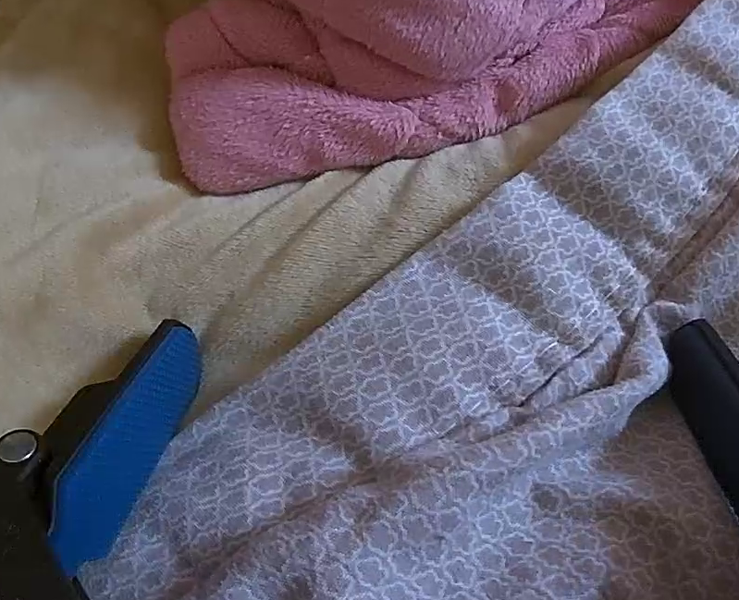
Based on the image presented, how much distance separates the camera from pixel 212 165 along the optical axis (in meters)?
0.131

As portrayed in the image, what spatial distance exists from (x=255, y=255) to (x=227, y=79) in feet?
0.156

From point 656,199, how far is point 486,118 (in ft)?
0.144

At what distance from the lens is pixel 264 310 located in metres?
0.122

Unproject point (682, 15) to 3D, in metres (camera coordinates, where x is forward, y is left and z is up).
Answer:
(0.124, -0.086, 0.075)

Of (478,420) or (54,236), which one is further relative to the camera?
(54,236)

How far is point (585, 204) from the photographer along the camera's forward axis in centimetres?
11.3

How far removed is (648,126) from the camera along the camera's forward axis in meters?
0.113

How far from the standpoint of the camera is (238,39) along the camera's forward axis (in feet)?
0.440

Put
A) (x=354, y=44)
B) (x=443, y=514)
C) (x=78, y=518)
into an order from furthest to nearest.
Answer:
1. (x=354, y=44)
2. (x=443, y=514)
3. (x=78, y=518)

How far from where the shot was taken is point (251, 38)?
133 millimetres

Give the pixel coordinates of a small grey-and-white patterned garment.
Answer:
(617, 372)

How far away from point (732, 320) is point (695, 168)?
3.6 cm

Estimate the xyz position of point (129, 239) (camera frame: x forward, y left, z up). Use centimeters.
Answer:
(13.0, 5.9, 1.2)

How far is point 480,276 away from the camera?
11.1 cm

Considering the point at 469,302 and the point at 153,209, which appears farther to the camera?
the point at 153,209

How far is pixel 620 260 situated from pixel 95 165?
0.132m

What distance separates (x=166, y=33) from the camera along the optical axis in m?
0.159
